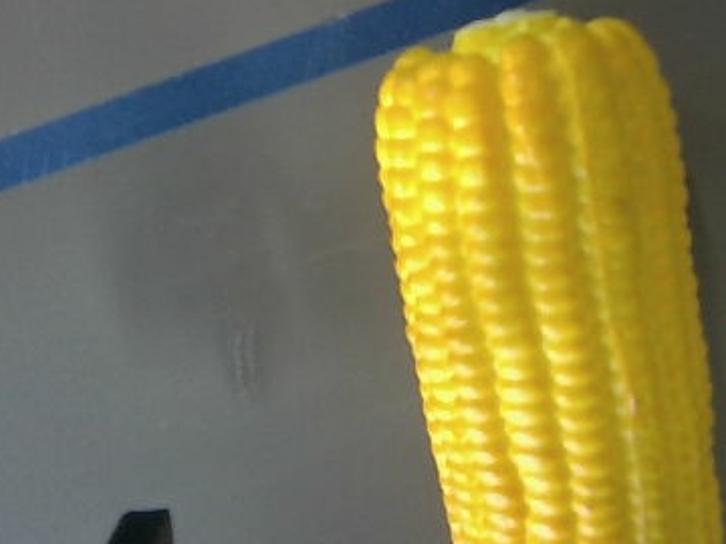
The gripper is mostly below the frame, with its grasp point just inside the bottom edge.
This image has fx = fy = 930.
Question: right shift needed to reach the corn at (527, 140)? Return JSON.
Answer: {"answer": true}

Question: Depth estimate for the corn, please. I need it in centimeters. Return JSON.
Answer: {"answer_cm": 15.2}

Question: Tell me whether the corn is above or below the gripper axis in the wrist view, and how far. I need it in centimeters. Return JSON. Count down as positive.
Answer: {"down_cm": -6.7}

